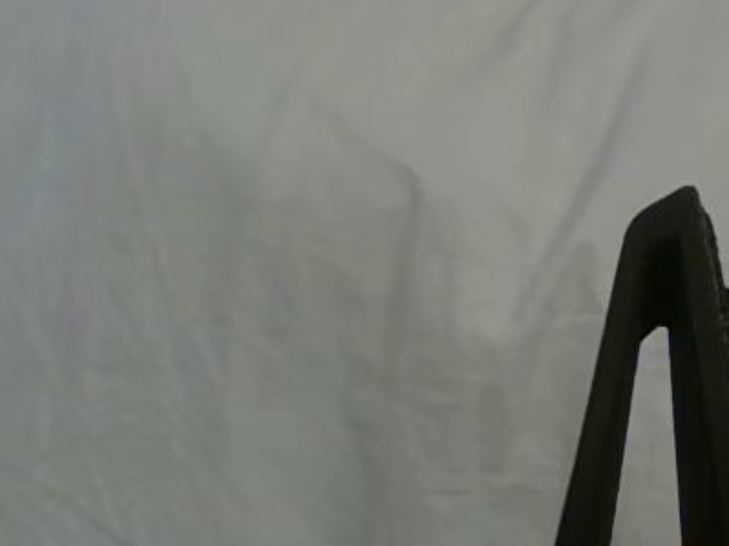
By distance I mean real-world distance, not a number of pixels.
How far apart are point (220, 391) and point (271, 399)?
18 millimetres

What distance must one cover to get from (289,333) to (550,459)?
100 mm

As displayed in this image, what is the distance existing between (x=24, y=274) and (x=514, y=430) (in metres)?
0.18

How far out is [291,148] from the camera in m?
0.42

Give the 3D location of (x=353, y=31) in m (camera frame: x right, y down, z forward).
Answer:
(-0.002, -0.088, 0.445)

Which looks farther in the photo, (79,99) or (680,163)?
(79,99)

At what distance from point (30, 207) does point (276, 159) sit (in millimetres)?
90

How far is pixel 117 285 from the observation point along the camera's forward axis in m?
0.43

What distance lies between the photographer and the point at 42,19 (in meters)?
0.48

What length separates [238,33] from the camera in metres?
0.45

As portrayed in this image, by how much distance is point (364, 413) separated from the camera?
40.6 cm

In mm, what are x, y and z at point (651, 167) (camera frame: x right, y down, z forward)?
(95, -35, 384)

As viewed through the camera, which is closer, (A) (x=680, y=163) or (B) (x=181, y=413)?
(A) (x=680, y=163)

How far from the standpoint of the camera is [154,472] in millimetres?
427

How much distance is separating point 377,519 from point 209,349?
81mm

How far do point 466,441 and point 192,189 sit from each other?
129 mm

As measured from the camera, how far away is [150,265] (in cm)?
43.2

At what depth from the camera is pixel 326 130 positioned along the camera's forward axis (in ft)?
1.38

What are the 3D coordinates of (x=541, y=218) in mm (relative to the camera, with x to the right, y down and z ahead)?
(59, -18, 389)

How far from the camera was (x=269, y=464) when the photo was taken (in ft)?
1.37
